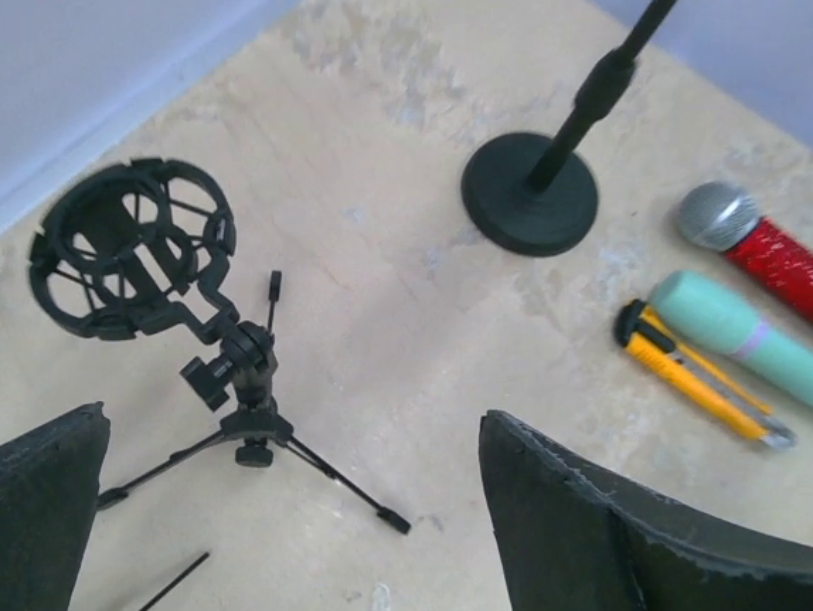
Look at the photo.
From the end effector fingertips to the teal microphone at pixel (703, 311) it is 393 millimeters.
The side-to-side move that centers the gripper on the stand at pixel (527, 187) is 167 millimeters to the right.
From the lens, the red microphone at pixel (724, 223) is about 451 millimeters away.
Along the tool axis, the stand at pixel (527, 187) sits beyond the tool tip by 314 millimeters.
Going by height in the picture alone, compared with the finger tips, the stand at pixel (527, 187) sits higher.
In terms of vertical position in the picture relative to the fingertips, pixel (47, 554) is further down.
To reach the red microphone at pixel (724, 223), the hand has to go right.
